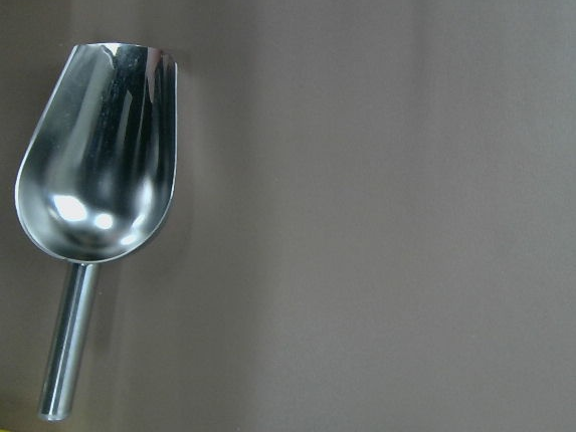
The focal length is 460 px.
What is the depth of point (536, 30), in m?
0.307
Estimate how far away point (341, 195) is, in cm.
31.7
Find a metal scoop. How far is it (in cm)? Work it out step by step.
Location: (94, 185)
Endpoints: (15, 199), (136, 248)
Apparent span = √((136 − 15)² + (248 − 199)²) = 131 px
True span ≈ 7.8 cm
Distance from the camera = focal length × true span / apparent span = 460 × 7.8 / 131 = 27.4 cm
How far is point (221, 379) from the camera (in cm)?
32.6
